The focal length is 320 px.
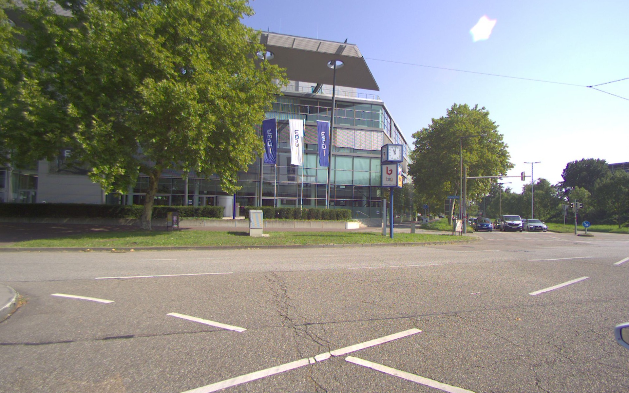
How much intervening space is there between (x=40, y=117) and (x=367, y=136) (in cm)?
3710

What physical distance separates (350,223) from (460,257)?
859 inches

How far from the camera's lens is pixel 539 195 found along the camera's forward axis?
79088 mm

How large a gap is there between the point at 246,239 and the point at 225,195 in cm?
2632

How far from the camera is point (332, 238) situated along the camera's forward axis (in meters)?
15.8

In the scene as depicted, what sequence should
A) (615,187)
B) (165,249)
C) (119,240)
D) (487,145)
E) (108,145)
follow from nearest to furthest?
(165,249) → (119,240) → (108,145) → (487,145) → (615,187)

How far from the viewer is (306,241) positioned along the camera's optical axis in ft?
48.5

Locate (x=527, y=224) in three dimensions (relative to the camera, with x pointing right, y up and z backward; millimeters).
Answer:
(25409, -2954, -38884)

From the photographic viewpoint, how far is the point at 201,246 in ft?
44.6

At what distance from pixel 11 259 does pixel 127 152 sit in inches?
303

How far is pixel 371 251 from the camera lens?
12400 millimetres

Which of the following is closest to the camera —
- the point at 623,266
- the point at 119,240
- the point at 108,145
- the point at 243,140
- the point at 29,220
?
the point at 623,266

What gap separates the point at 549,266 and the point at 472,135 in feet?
107

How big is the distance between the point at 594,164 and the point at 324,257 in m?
89.3

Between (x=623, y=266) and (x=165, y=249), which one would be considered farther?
(x=165, y=249)

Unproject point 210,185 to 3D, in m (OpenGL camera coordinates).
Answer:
(-15.30, 1.82, -46.55)

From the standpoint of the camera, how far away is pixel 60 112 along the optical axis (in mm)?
14899

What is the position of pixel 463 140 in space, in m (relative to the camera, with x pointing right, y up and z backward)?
(17.73, 6.80, -39.12)

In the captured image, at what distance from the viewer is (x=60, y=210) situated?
25.4 m

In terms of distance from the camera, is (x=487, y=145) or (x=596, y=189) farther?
(x=596, y=189)

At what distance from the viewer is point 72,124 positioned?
14.7 metres

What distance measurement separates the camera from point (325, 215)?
30944mm

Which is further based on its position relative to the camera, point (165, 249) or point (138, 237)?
point (138, 237)
